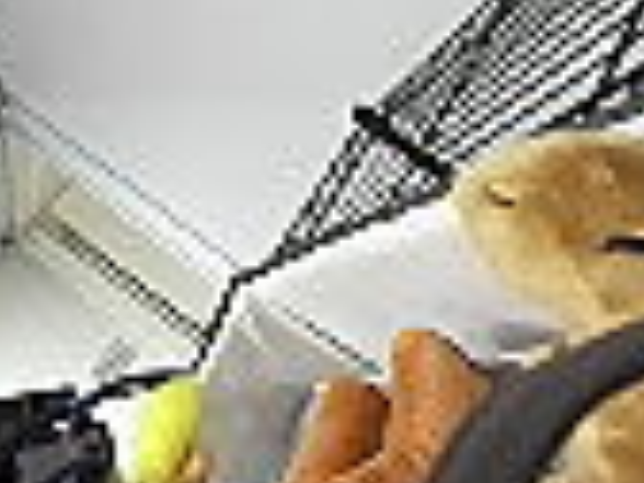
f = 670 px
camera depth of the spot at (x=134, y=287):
275.2 cm
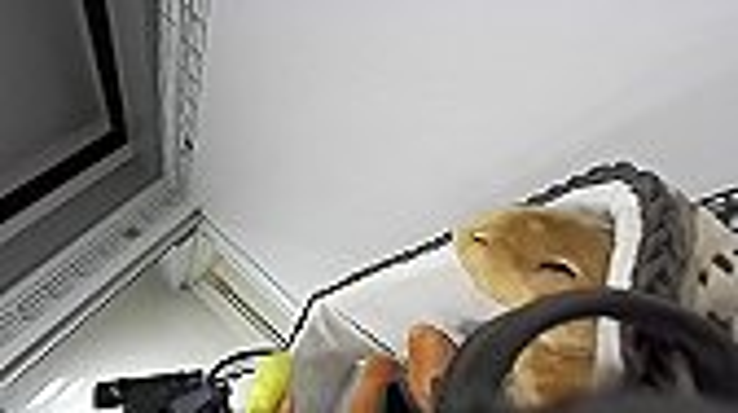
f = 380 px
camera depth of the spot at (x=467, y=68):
52.0 cm
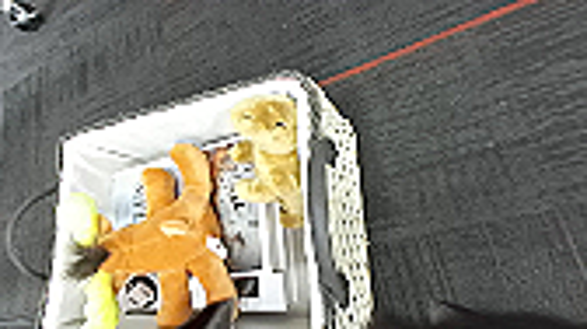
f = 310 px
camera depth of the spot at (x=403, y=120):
41.4 cm
